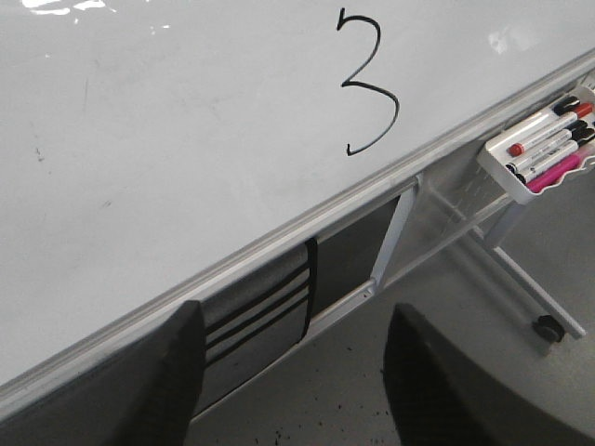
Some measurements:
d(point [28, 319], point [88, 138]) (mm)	103
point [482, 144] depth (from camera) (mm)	547
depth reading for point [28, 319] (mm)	249
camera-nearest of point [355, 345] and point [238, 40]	point [238, 40]
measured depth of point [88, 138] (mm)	235
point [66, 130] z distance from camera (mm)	228
